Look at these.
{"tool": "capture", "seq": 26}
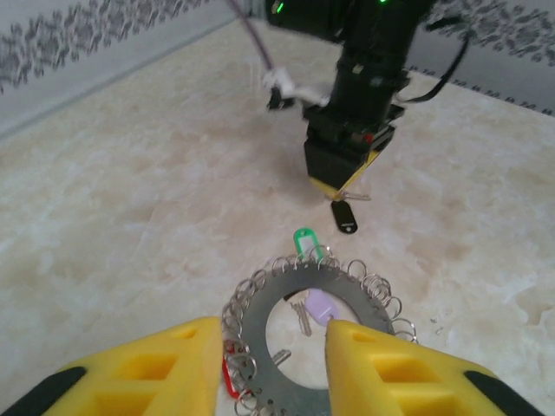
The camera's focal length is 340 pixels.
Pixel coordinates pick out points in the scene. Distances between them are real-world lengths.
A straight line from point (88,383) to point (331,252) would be 0.307 m long.
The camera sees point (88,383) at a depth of 0.060 m.
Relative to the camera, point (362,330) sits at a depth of 0.082 m.
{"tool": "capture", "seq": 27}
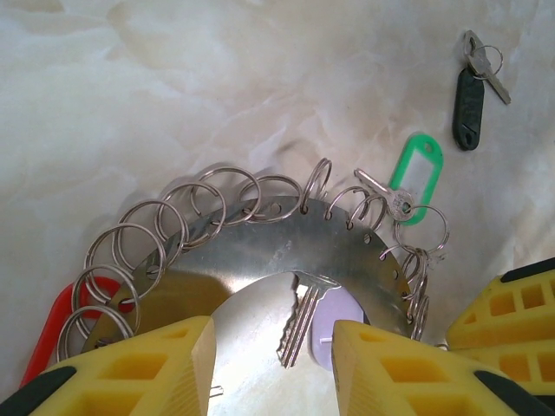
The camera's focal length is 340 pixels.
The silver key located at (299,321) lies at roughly 0.132 m from the camera.
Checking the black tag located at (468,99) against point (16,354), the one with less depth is point (16,354).
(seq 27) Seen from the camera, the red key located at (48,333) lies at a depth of 0.093 m.
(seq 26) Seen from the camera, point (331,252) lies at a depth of 0.352 m.
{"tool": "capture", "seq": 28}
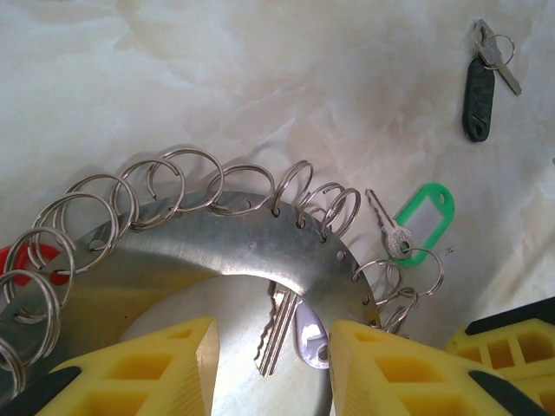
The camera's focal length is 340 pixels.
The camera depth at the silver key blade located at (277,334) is 0.126 m.
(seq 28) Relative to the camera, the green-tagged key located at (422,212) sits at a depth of 0.163 m.
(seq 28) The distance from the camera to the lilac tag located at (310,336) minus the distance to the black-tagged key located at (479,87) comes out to -0.053 m.
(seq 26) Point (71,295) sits 0.316 m from the camera.
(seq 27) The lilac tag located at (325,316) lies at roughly 0.137 m from the camera.
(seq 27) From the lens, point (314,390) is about 0.134 m away.
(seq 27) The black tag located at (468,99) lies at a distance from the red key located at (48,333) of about 0.217 m.
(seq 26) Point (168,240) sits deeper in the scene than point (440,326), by 0.054 m.
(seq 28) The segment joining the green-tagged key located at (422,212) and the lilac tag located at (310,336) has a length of 0.081 m.
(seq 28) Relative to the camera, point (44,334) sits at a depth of 0.090 m.
